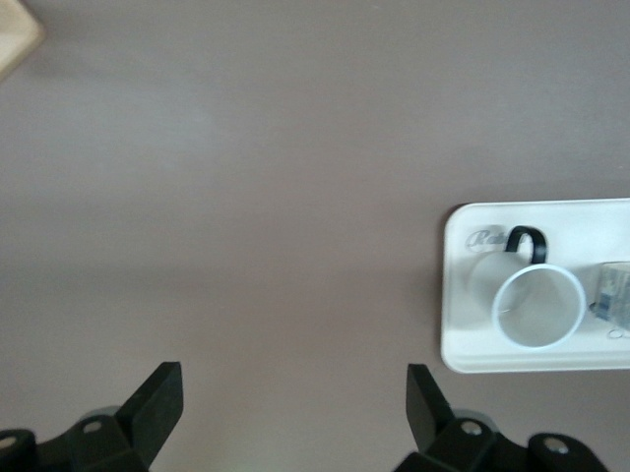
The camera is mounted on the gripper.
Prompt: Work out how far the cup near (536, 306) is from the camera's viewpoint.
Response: 17.8in

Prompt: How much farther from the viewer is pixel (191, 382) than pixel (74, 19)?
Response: 3.3in

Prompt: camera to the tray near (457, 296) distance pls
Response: 18.8in

